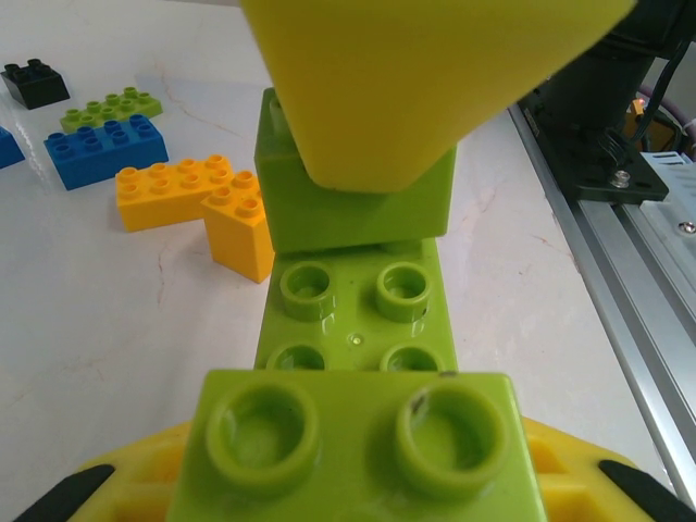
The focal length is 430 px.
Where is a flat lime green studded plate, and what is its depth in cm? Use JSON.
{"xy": [352, 315], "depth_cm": 7.1}
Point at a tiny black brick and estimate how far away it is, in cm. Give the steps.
Pixel: (34, 82)
Edge pixels: (27, 61), (41, 106)
Size in pixels = √((41 - 27)² + (106 - 61)²) = 47 px
Physical size ≈ 3.7 cm
Depth = focal length × physical size / size in pixels = 430 × 3.7 / 47 = 33.9 cm
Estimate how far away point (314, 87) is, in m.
0.04
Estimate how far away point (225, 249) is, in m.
0.21
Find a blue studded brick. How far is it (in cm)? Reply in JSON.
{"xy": [104, 148], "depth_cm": 26.1}
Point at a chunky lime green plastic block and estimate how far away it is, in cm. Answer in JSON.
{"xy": [352, 439], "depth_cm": 4.8}
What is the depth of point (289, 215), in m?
0.07
